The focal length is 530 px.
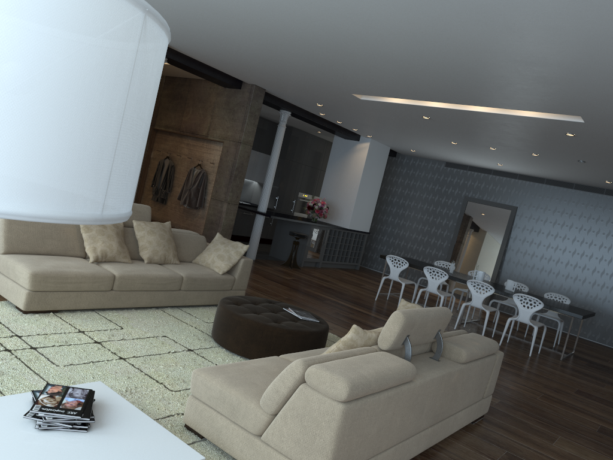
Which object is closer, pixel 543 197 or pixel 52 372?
pixel 52 372

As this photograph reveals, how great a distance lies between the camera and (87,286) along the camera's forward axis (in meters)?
4.58

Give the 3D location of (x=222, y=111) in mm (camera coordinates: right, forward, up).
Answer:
(-1415, 8997, 2014)

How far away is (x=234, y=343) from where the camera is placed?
176 inches

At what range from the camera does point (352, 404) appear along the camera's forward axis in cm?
249

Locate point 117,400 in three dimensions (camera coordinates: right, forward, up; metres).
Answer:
(-1.00, 2.82, -0.90)

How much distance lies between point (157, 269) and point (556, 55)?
4041 millimetres

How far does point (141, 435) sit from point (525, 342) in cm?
746

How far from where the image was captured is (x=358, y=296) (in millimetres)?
8988

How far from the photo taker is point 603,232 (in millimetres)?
10519

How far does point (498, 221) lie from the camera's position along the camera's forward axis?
11.7 meters

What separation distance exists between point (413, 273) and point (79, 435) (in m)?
11.0

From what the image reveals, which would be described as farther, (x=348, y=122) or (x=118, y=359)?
(x=348, y=122)

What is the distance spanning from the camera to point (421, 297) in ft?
35.2

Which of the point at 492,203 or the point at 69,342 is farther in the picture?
the point at 492,203

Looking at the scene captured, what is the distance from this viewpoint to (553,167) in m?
9.56

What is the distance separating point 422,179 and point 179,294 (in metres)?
8.72

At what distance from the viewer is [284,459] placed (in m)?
2.60

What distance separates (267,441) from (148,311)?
2797 millimetres

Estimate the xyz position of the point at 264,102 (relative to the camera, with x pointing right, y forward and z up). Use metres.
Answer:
(-0.76, 9.55, 2.30)

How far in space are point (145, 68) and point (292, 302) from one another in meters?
6.44

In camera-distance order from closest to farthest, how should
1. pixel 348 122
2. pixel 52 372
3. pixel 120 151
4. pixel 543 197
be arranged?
pixel 120 151 < pixel 52 372 < pixel 348 122 < pixel 543 197

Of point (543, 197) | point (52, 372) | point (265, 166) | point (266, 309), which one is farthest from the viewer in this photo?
point (265, 166)
